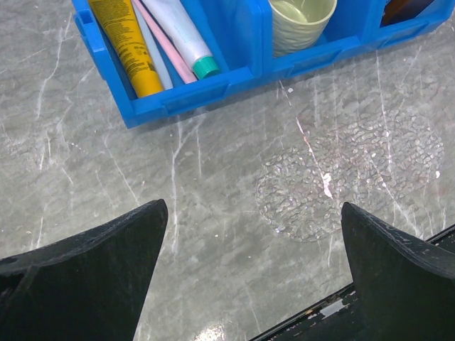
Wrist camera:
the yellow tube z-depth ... 32.9 cm
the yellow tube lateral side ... Left
